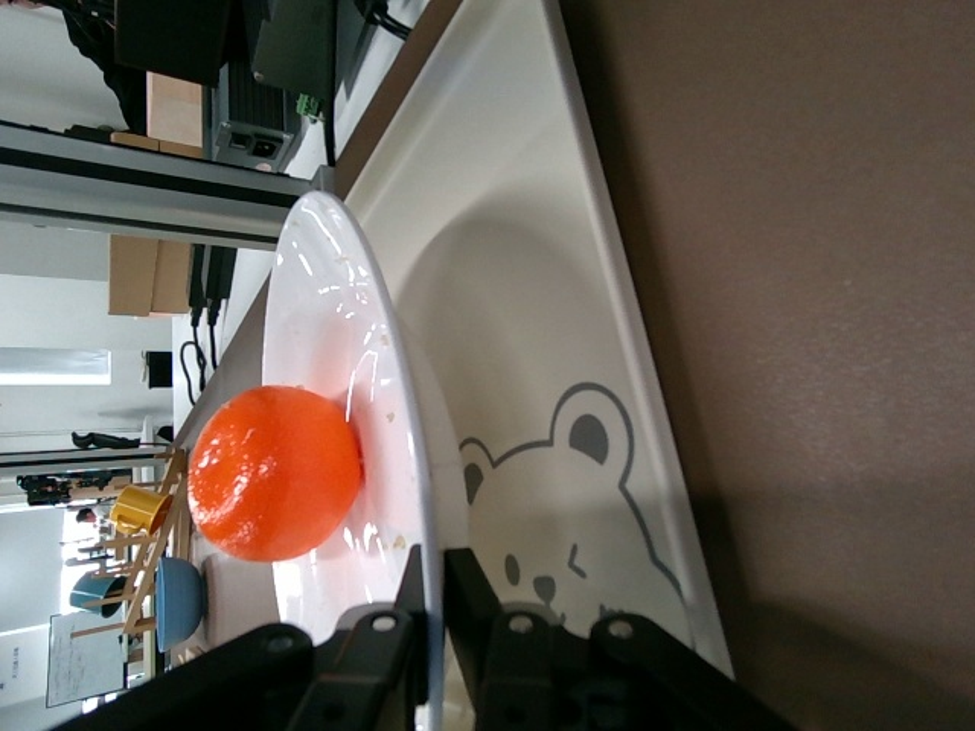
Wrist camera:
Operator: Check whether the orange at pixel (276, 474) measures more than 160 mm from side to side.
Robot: no
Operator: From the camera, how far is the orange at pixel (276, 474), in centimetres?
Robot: 23.1
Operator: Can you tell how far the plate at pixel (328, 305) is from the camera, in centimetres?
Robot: 24.9
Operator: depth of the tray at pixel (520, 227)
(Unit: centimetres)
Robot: 20.9
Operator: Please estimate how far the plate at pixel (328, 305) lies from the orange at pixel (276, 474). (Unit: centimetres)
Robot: 7.2
